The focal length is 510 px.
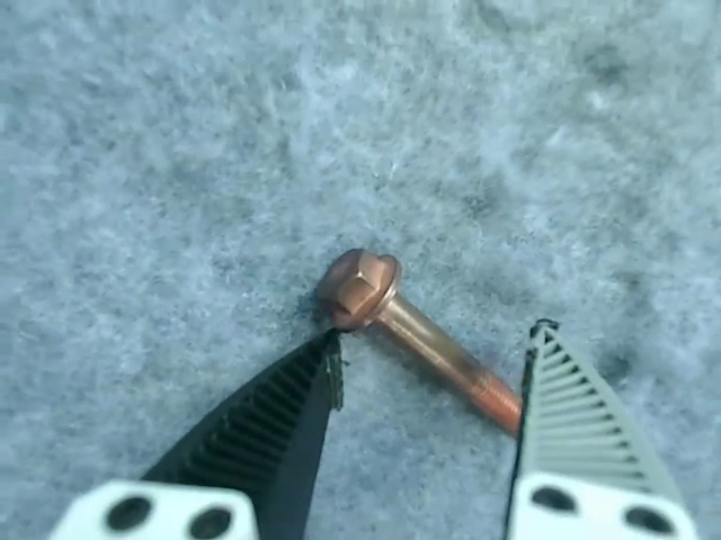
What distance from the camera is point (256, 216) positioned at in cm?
11.3

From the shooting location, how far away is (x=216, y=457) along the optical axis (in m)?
0.089

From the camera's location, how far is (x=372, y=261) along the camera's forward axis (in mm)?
113

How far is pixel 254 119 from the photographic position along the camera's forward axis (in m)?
0.108

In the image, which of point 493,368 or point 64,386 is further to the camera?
point 493,368

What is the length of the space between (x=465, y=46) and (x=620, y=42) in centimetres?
3.8

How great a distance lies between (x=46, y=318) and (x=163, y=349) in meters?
0.024

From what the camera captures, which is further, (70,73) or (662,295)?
(662,295)

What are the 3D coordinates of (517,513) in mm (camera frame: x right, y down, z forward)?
(21, 34, 70)

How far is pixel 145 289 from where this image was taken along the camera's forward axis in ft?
0.364

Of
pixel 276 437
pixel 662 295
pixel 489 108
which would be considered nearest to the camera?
pixel 276 437

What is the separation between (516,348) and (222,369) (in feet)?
0.247

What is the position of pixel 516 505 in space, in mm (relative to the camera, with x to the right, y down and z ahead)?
(22, 33, 72)

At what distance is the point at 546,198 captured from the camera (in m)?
0.126

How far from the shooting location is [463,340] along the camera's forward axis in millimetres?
131

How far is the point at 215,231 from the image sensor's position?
0.365ft

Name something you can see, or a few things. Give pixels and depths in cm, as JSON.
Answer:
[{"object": "bolt", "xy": [429, 345], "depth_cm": 12.3}]

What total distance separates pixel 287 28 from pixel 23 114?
5.5 centimetres
